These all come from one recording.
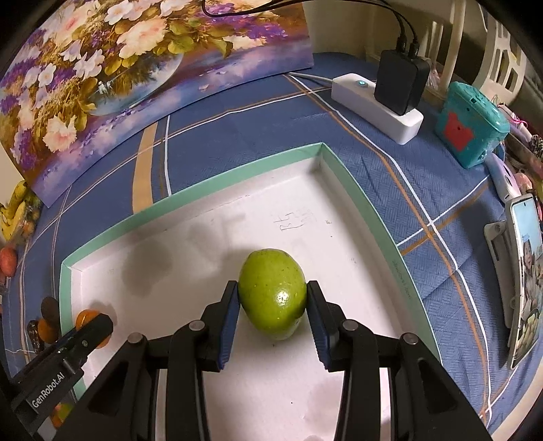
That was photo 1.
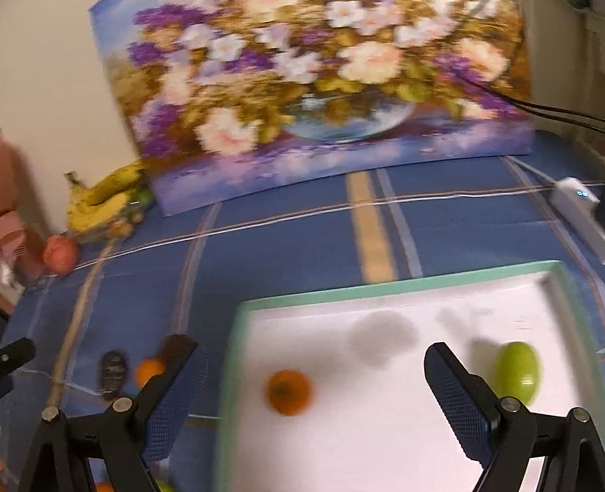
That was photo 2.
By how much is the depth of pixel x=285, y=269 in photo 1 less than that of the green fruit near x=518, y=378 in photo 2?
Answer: 2.6 cm
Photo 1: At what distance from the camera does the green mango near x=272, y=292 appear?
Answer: 10.0 cm
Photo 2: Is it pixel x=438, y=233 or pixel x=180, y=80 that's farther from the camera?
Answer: Pixel x=180, y=80
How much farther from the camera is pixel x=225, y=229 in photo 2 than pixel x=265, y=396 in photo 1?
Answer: 25.0 cm
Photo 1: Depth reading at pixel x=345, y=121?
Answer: 19.8 cm
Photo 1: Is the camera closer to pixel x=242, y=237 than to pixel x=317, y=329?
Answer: No
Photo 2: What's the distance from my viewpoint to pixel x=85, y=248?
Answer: 46.5 cm
